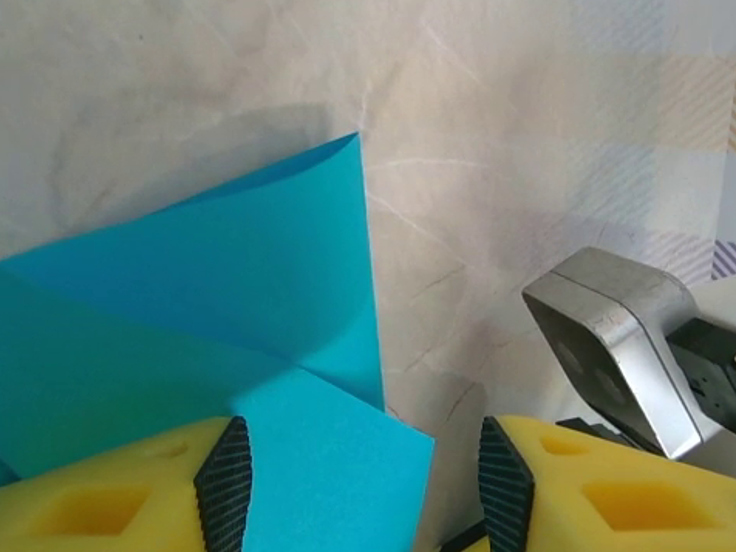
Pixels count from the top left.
- Fingertips: closer than 3 inches to the blue paper at 59,381? Answer yes or no.
- Yes
